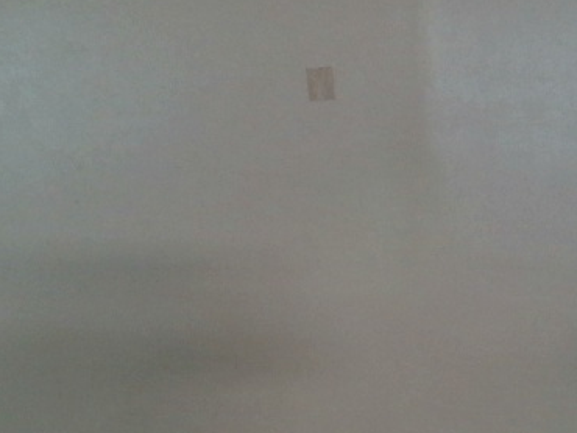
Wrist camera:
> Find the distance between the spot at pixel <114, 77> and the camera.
576 mm
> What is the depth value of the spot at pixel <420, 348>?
559 mm
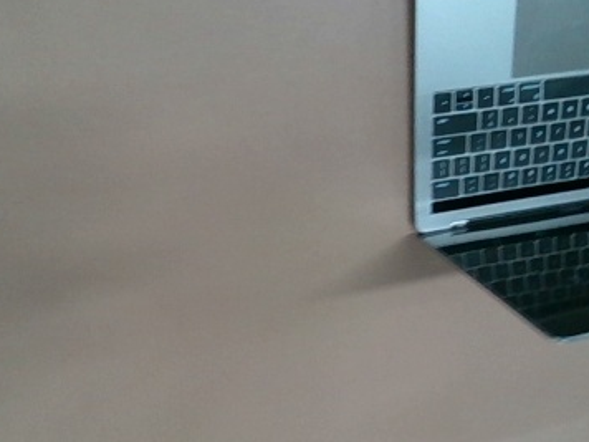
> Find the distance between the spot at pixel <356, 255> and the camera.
552 mm
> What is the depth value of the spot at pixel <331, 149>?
514 mm
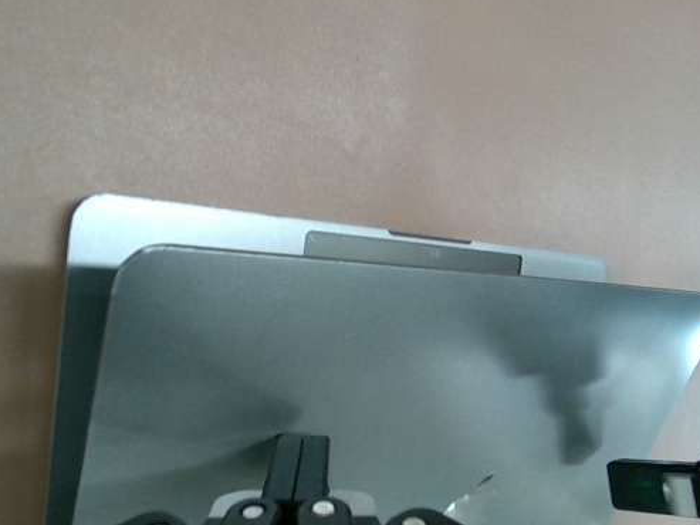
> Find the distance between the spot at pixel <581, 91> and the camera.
320 mm
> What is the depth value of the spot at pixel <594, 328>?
235 mm
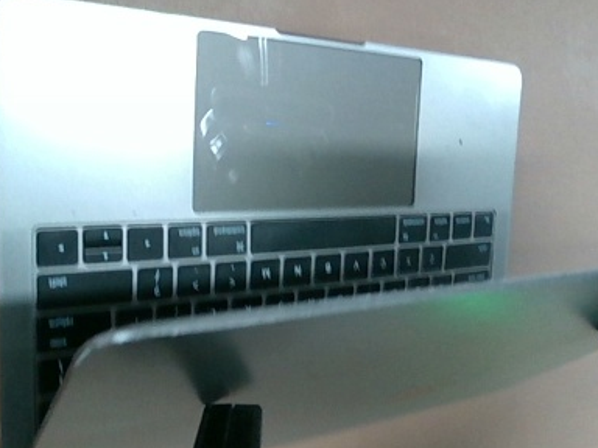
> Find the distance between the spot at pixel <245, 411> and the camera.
155 mm
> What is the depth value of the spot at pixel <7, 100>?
228 mm
